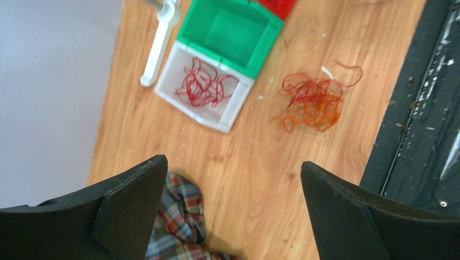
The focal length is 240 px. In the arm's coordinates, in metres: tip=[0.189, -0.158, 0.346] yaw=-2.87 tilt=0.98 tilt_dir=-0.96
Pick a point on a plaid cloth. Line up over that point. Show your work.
Plaid cloth: pixel (176, 244)
Where the gripper would land: (312, 148)
Error right in the picture ≈ -0.250 m
Error up in the picture ≈ -0.200 m
Picture right, in the arm's axes = (cos(yaw), sin(yaw)) = (cos(-2.87), sin(-2.87)) = (-0.963, -0.268)
Picture up, in the arm's axes = (-sin(yaw), cos(yaw)) = (0.268, -0.963)
Move = error right × picture right + error up × picture up = -0.250 × (-0.963, -0.268) + (-0.200) × (0.268, -0.963) = (0.187, 0.260) m
Target = tip + move = (0.189, -0.158) + (0.187, 0.260) = (0.376, 0.102) m
Length of the move = √(0.187² + 0.260²) = 0.320 m
Lined up already (within 0.02 m)? 0.320 ≥ 0.02, so no
